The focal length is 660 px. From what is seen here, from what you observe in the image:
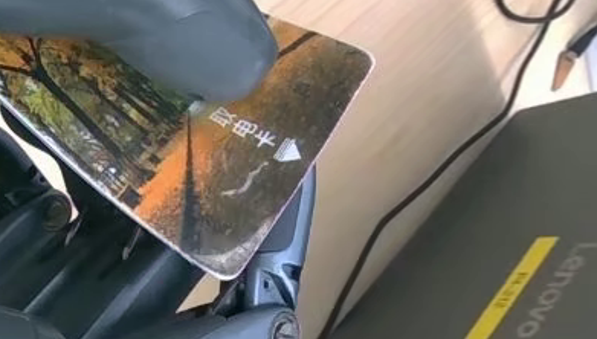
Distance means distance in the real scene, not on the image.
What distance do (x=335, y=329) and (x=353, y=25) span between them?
17.1 cm

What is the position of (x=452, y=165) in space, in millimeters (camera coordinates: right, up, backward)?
(101, 2, -446)

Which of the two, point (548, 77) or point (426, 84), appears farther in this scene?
point (548, 77)

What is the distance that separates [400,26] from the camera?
0.391m

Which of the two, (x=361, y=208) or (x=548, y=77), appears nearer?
(x=361, y=208)

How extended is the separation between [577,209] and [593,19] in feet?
0.928

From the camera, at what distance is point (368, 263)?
39.5cm

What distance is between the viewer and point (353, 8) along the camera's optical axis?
0.363m

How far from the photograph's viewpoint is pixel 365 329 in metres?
0.357

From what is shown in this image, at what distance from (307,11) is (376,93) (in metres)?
0.072

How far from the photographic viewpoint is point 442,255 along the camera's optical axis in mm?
371

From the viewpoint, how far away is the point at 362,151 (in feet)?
1.269

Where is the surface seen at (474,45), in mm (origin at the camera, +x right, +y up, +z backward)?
(114, 81, -445)

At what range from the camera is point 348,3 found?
0.360 m

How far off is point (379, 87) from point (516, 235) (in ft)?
0.370

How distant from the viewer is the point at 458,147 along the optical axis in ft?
1.483
